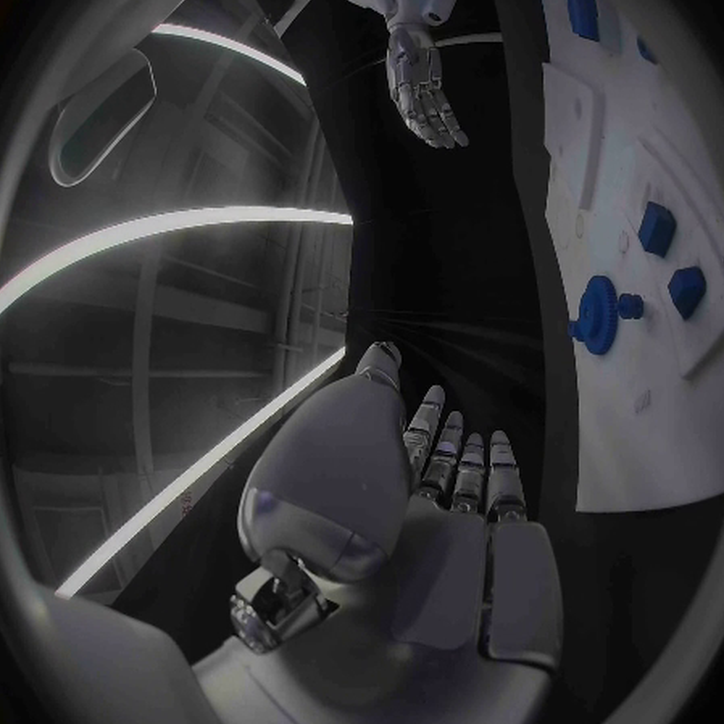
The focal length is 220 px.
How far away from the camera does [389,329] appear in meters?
1.31

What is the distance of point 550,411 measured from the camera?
0.24 m

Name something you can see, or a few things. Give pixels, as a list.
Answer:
- board [624,426]

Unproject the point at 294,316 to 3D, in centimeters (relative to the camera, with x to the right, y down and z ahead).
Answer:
(-70.1, -37.5, 218.3)

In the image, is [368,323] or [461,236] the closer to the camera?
[461,236]

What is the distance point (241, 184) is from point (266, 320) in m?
1.29

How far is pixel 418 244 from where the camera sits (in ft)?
4.08

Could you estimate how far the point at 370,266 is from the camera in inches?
58.78

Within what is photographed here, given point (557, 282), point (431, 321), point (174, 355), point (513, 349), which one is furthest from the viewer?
point (174, 355)

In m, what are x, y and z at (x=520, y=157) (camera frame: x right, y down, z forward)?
(0.387, -0.409, 0.363)

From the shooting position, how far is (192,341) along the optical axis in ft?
5.52

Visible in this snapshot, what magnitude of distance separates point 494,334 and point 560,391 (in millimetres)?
762

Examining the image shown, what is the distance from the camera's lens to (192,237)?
5.099 feet

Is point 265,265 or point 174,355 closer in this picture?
point 174,355

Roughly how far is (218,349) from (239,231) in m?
0.99

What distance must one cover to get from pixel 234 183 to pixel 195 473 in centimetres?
227.8

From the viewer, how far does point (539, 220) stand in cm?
29.6

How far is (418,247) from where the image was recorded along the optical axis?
124.1cm
